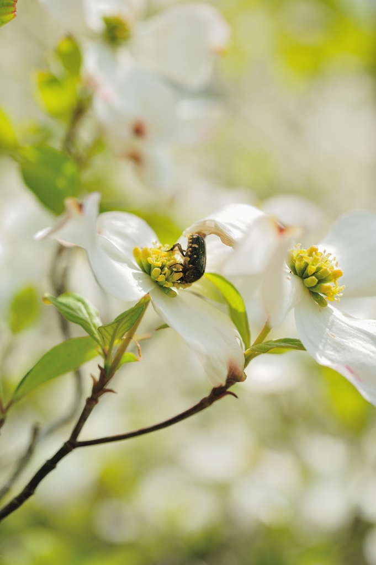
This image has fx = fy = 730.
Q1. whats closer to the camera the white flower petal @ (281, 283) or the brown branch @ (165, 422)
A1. The white flower petal.

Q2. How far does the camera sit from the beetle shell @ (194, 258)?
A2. ~20.3 cm.

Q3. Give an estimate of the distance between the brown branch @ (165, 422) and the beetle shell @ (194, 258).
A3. ~4.6 cm.

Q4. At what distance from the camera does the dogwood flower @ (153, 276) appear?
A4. ~21.3 cm.

